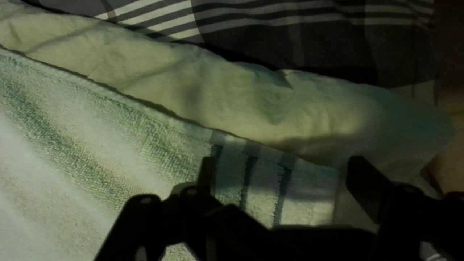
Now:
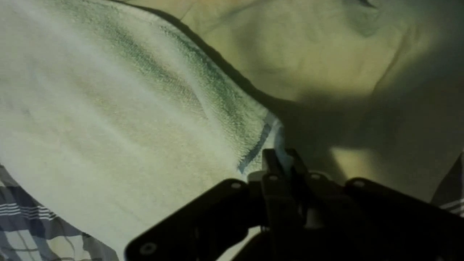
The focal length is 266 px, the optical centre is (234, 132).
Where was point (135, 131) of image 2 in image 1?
[25, 201]
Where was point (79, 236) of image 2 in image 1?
out of view
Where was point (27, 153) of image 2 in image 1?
out of view
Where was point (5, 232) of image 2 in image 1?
out of view
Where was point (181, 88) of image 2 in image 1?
[74, 159]
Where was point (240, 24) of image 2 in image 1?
[146, 93]
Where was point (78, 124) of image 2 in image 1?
out of view
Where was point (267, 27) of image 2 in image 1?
[174, 99]
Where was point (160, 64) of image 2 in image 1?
[54, 128]
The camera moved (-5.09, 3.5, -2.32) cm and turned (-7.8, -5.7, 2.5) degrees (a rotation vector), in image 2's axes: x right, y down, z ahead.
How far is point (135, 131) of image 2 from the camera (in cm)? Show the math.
In image 1: (25, 201)
Lens distortion: small
Corrected for the turn = (25, 201) rotated by (7.8, 5.7, -2.5) degrees = (72, 168)
Parallax in x = 72 - 135 = -63 px
Pixels from centre = 72 - 234 = -162 px
Depth = (focal length * move right - pixels from centre * move ahead) / parallax = (266 * (-5.09) - (-162) * (-2.32)) / (-63) = (-1353.94 - 375.84) / (-63) = -1729.78 / (-63) = 27.5 cm
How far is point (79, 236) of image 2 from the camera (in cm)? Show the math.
In image 1: out of view, so can't triangulate
Depth by eye: about 68.2 cm
